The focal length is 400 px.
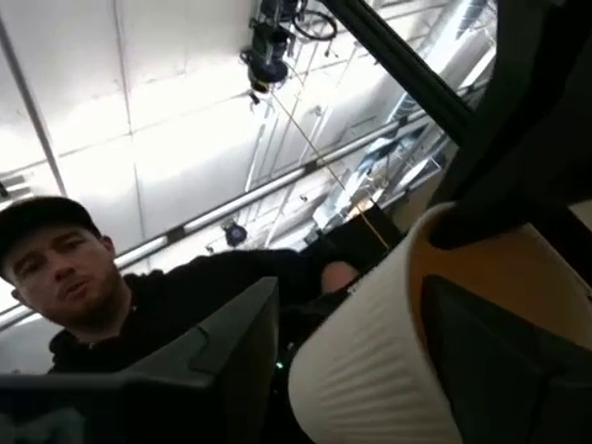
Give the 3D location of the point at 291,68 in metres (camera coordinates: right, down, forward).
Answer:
(-0.032, -1.221, 3.183)

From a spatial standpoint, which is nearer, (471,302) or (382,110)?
(471,302)

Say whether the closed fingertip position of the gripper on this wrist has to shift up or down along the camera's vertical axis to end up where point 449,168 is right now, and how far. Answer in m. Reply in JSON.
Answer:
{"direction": "up", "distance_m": 0.037}

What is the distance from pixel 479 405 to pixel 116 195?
355.8 cm

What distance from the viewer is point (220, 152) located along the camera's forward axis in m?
3.700

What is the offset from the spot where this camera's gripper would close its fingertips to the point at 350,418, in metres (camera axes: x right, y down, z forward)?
(0.004, 0.046, 0.021)

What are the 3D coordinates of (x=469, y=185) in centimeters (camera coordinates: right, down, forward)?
(5.7, -1.2, 12.8)

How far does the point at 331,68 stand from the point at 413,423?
3.738 metres

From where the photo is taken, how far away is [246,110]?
3.438 m

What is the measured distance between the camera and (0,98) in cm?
205.5

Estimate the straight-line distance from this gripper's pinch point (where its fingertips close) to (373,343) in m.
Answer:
0.018

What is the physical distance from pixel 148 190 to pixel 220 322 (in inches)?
144.38

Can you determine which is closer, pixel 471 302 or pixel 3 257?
pixel 471 302

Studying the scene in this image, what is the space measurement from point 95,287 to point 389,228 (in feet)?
7.281

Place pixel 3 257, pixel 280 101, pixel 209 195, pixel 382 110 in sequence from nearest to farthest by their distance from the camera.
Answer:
pixel 3 257, pixel 280 101, pixel 209 195, pixel 382 110

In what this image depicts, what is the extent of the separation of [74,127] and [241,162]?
1688 millimetres

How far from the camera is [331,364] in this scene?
138mm

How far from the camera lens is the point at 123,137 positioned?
2.869 m

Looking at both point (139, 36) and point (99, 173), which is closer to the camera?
point (139, 36)

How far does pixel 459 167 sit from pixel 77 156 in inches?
120.64

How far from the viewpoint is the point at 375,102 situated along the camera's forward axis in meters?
4.550

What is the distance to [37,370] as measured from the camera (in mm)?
2315

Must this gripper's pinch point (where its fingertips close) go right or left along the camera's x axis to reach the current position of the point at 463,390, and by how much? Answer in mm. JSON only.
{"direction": "right", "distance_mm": 20}

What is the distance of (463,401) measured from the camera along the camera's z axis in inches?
3.20

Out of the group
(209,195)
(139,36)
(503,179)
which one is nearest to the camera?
(503,179)

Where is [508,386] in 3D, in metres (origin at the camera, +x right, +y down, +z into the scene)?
(0.036, 0.027, 0.065)

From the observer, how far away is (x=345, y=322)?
134 mm
